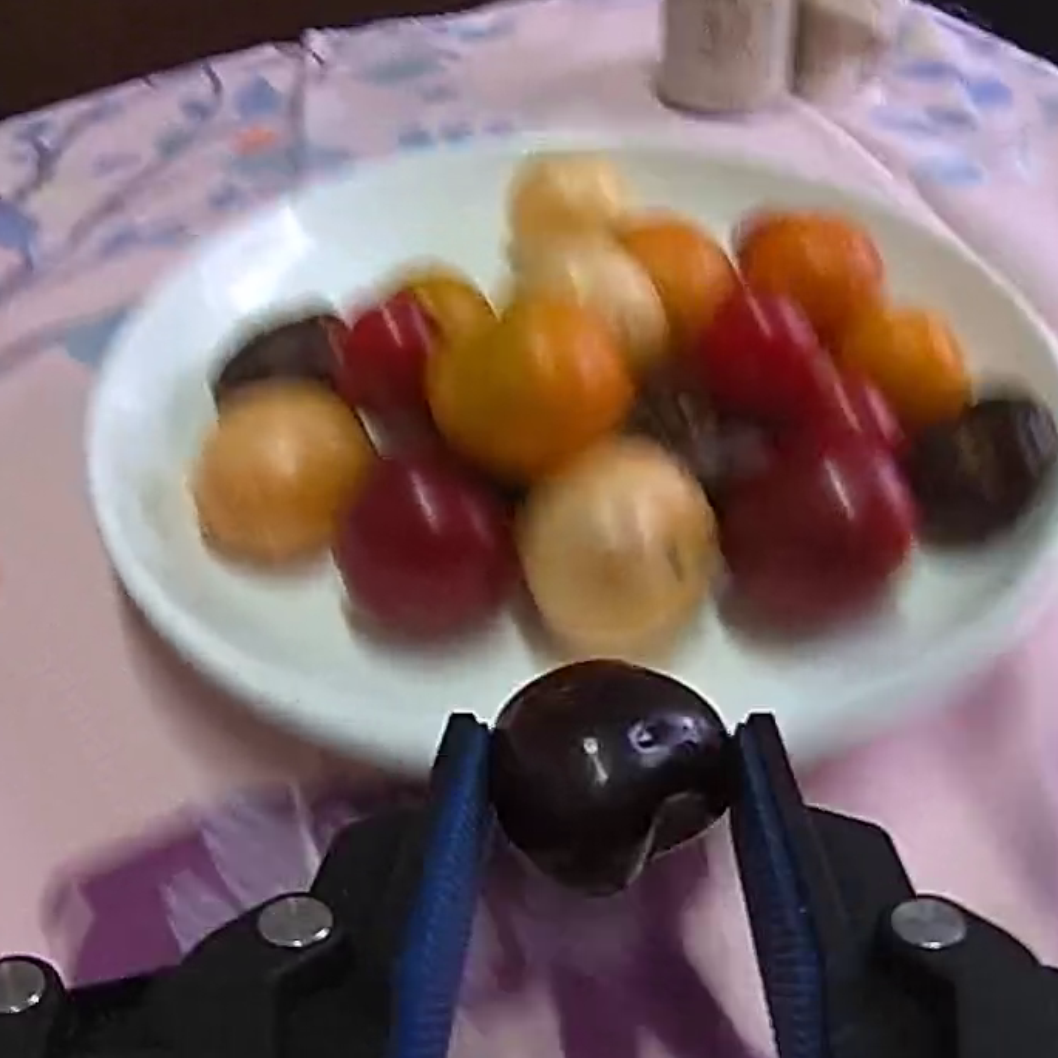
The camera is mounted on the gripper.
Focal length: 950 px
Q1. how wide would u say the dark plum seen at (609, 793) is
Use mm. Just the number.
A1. 30

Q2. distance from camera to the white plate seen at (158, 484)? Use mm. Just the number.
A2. 208

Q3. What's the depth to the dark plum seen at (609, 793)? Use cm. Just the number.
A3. 11

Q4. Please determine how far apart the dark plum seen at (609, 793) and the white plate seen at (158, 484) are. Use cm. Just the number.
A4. 15

